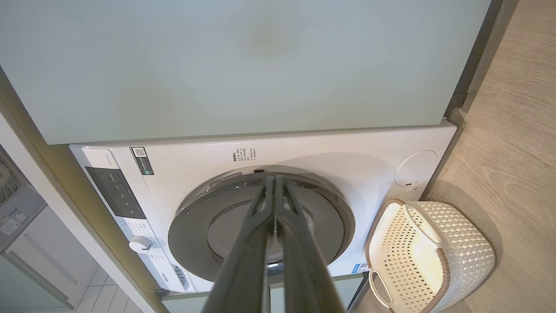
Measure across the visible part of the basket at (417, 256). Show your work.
Real size ≈ 31.6 cm
Edges: (366, 256), (494, 256)
Size in pixels = 494 − 366 = 128 px
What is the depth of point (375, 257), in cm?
64.6
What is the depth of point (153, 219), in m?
0.494
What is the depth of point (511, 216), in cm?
37.9
